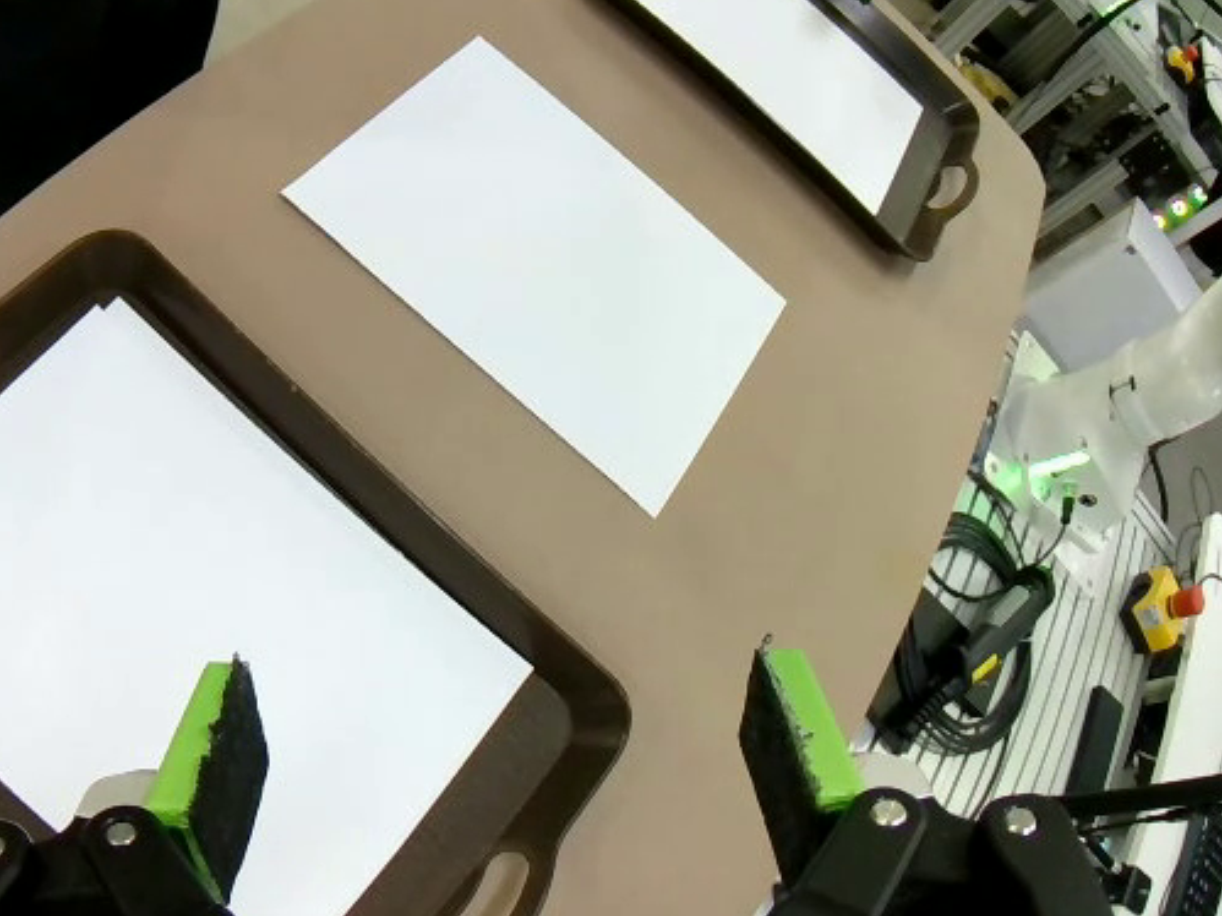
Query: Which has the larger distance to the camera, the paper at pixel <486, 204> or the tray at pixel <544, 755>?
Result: paper
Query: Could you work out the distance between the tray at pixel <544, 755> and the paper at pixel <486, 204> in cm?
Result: 33.3
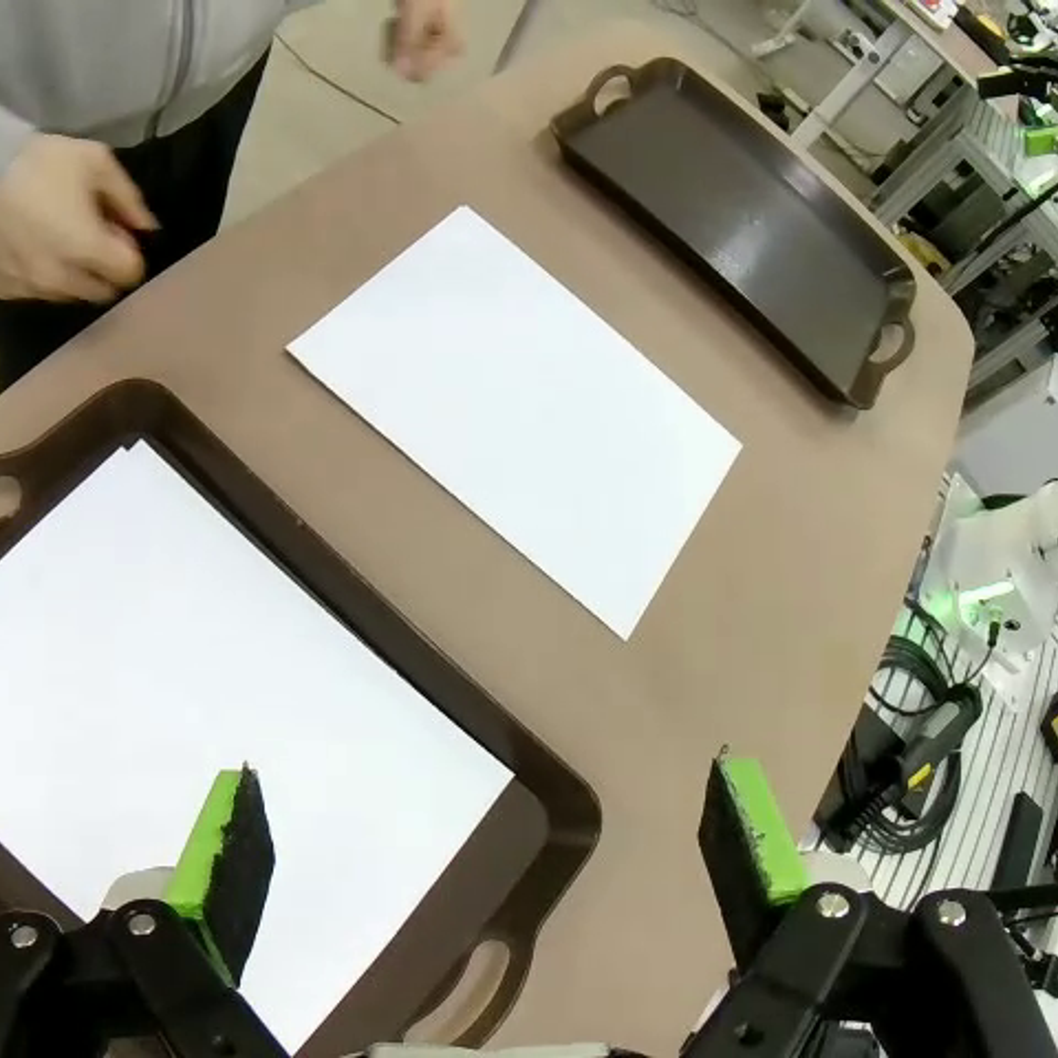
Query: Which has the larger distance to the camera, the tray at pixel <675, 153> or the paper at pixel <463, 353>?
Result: tray
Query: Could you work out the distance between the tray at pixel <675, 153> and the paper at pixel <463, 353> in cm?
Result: 38.2
